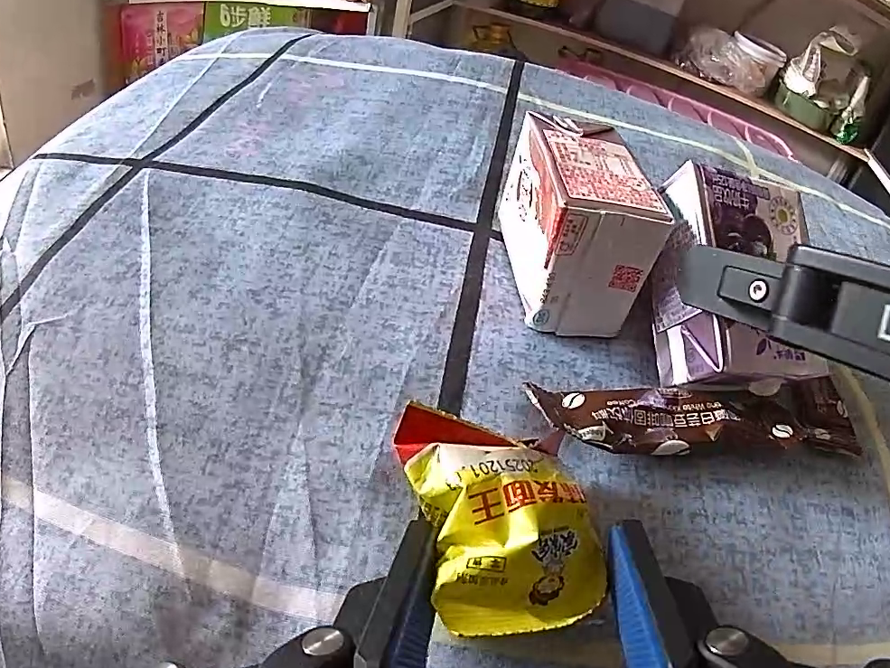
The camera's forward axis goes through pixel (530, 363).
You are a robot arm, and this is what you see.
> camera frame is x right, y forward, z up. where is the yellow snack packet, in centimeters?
(-0.3, 10.4, -3.2)
